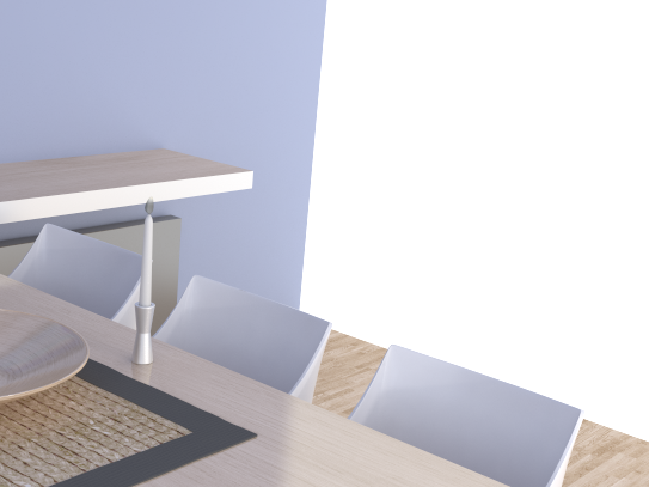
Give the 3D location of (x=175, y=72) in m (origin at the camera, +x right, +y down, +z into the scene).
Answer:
(-0.55, -0.63, 3.91)

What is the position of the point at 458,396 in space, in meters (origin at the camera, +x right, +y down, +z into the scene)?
(0.27, 0.31, 2.16)

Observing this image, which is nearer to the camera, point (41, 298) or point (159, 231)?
point (41, 298)

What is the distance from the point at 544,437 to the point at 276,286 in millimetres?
2716

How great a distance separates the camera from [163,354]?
2.23 meters

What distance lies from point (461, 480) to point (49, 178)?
1.91 meters

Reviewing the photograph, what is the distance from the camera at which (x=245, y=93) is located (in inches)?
166

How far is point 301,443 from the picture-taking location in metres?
1.87

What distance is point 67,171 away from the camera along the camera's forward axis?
3377 mm

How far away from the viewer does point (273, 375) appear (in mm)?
2458

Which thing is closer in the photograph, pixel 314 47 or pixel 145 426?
pixel 145 426

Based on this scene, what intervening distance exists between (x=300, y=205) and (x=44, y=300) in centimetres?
225

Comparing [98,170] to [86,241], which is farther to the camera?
[98,170]

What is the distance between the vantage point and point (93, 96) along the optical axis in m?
3.64

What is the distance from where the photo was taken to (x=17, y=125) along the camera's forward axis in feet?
11.2

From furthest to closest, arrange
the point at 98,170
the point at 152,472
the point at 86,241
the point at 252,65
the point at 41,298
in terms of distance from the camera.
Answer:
the point at 252,65
the point at 98,170
the point at 86,241
the point at 41,298
the point at 152,472

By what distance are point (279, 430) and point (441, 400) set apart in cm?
42

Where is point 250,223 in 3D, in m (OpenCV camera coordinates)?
(-0.31, -0.08, 4.43)

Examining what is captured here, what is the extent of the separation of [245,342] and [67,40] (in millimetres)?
1500

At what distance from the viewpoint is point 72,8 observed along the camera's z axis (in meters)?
3.50

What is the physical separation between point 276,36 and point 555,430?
8.73ft

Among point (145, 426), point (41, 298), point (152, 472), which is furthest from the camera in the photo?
point (41, 298)

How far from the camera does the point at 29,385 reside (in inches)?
74.7
